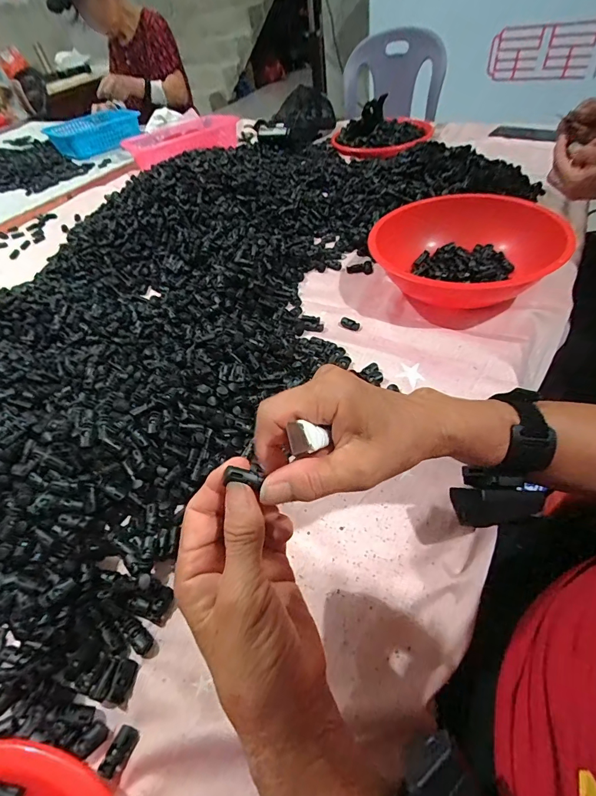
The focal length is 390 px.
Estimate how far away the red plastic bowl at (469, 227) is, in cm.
55.2
